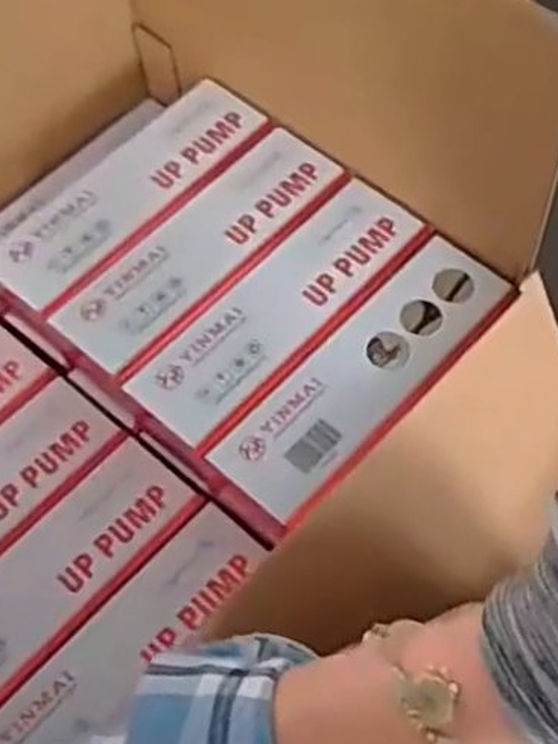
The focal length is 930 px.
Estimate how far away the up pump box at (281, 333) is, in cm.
72.0
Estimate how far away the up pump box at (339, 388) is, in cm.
68.6
